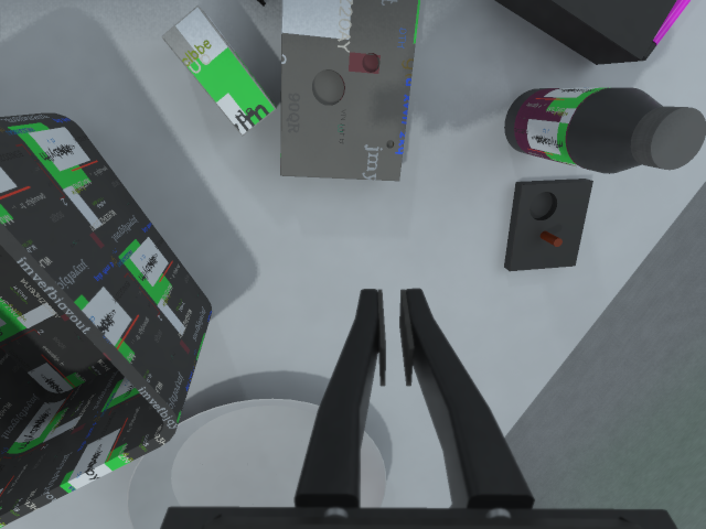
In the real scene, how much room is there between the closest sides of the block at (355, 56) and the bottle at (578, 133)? 8.6cm
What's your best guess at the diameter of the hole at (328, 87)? 2.1cm
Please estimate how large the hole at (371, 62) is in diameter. 1.1cm
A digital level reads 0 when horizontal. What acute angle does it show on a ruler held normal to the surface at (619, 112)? 23°
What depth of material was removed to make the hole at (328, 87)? 0.5cm
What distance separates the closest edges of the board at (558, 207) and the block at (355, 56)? 10.6cm
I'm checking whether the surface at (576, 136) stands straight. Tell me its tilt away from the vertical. 1°
